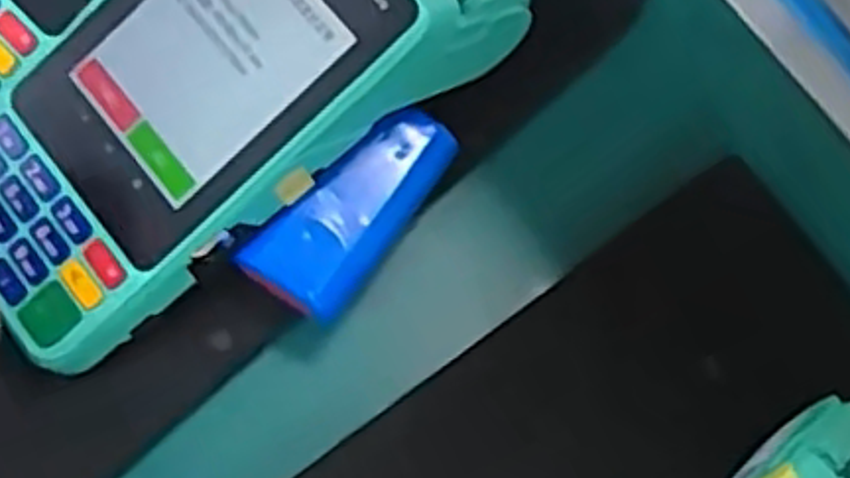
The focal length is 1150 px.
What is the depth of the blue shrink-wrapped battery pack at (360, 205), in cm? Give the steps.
Endpoints: (273, 297), (444, 126)
True size ≈ 7.0 cm
Size in the image = √((444 - 273)² + (297 - 126)²) = 242 px
Depth = focal length × true size / size in the image = 1150 × 7.0 / 242 = 33.3 cm
